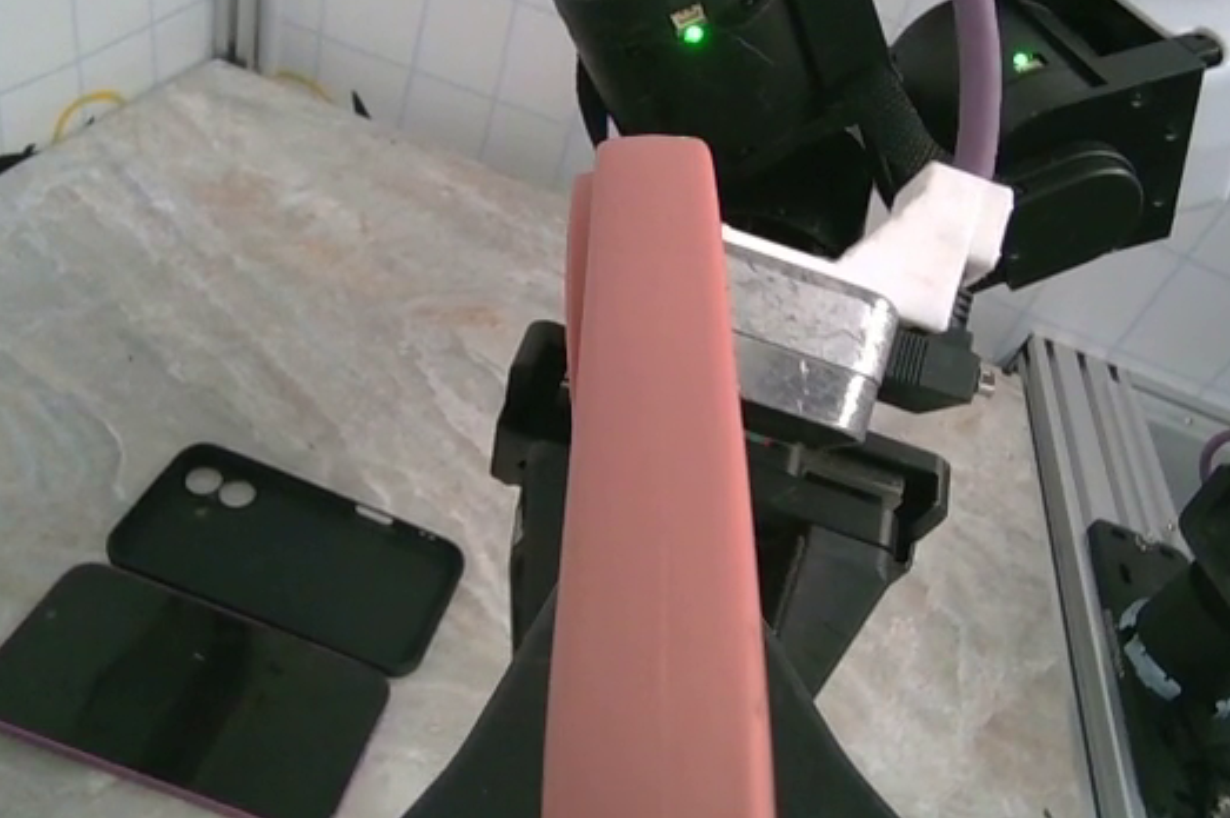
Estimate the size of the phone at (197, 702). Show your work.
Real size ≈ 14.5 cm
Edge pixels: (12, 632), (355, 762)
Apparent size = sqrt((355 - 12)^2 + (762 - 632)^2) = 367 px
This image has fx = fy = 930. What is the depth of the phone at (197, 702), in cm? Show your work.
Distance from the camera = focal length * real size / apparent size = 930 * 14.5 / 367 = 36.7 cm
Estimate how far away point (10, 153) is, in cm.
60.8
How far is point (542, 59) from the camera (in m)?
0.76
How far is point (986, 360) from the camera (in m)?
0.81
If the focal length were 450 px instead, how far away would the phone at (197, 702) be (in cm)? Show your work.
Distance from the camera = focal length * real size / apparent size = 450 * 14.5 / 367 = 17.8 cm
